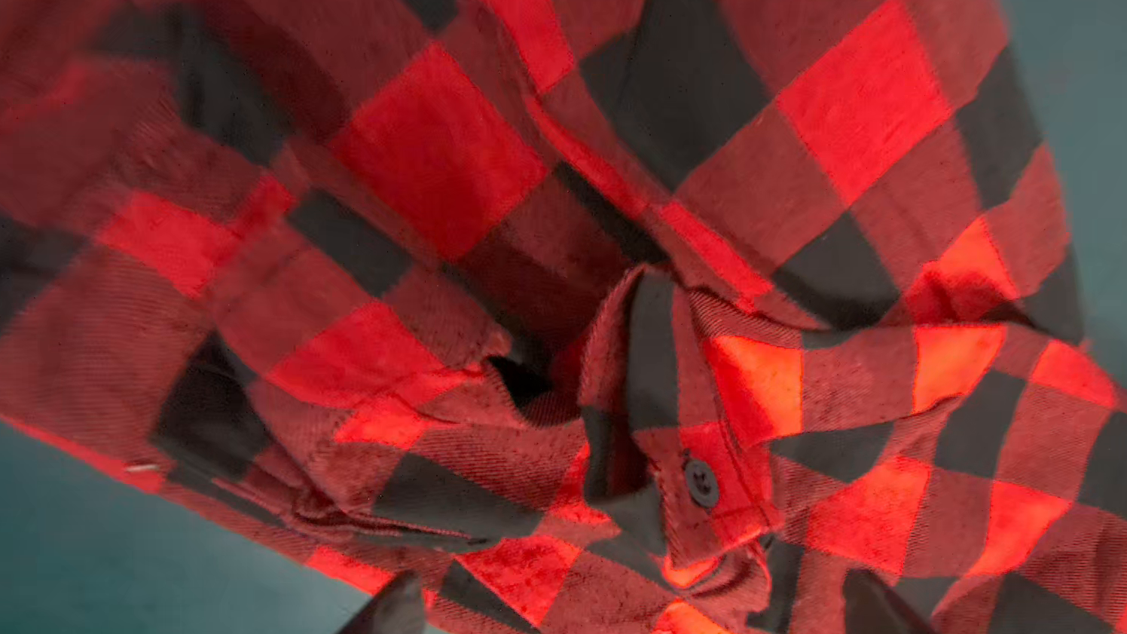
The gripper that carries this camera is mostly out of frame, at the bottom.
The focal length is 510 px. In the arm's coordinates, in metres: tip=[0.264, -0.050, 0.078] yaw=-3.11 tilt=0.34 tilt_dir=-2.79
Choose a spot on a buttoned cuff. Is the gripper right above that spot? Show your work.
Buttoned cuff: pixel (698, 485)
Spot straight below the gripper: (569, 455)
Error right in the picture ~ 0.027 m
Error up in the picture ~ 0.001 m
Picture right, in the arm's axes = (cos(yaw), sin(yaw)) = (cos(-3.11), sin(-3.11)) = (-1.000, -0.032)
Picture up, in the arm's axes = (-sin(yaw), cos(yaw)) = (0.032, -1.000)
Move = error right * picture right + error up * picture up = 0.027 * (-1.000, -0.032) + 0.001 * (0.032, -1.000) = (-0.027, -0.002) m
Goal = tip + move = (0.264, -0.050) + (-0.027, -0.002) = (0.237, -0.052) m
Distance to move = sqrt((-0.027)**2 + (-0.002)**2) = 0.027 m
Lined up (within 0.02 m)? 0.027 >= 0.02, so no
